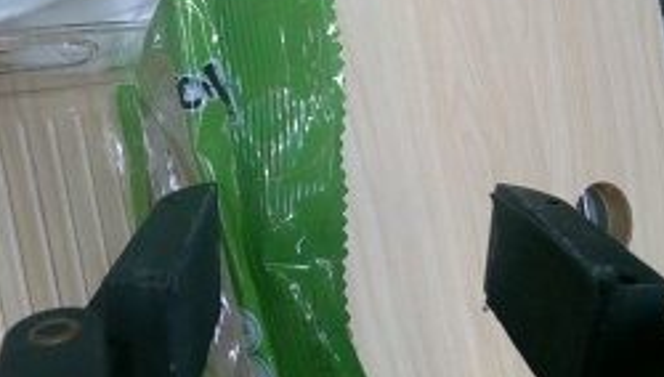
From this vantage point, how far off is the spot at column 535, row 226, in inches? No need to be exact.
about 3 inches

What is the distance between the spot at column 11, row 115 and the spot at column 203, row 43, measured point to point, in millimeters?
about 145 millimeters

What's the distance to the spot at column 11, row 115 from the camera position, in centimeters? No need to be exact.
about 21 centimeters

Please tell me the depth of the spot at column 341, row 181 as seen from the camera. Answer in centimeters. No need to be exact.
about 10 centimeters

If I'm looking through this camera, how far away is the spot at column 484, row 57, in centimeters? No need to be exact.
about 31 centimeters

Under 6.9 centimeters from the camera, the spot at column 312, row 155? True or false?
false

